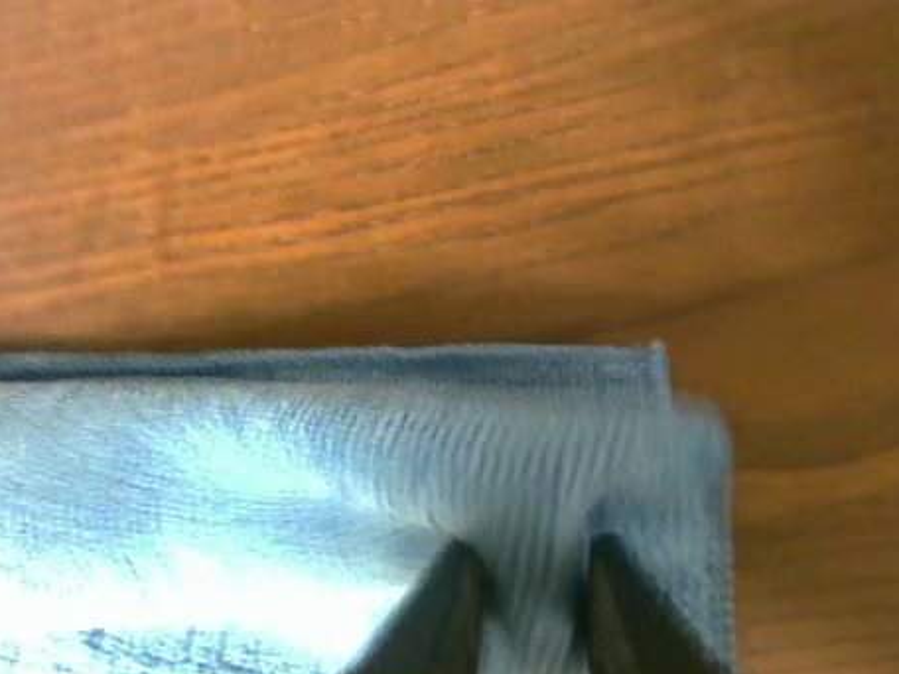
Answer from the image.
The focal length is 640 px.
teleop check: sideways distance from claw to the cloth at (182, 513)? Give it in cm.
7.0 centimeters left.
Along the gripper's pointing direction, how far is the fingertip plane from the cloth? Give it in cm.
Roughly 3.3 centimeters.
